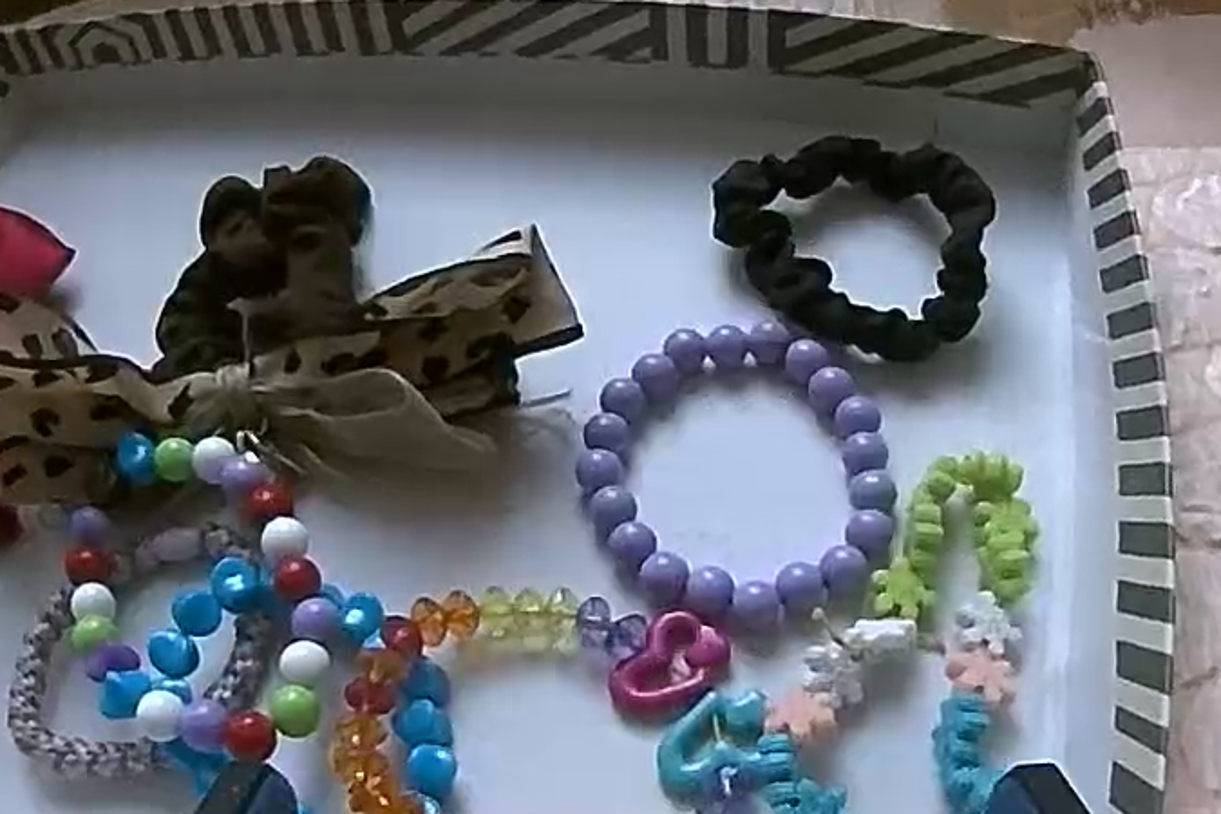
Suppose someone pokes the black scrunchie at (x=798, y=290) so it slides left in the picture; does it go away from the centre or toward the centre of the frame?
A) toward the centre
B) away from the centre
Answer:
A)
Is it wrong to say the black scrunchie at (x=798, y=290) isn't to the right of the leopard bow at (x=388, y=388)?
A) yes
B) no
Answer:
A)
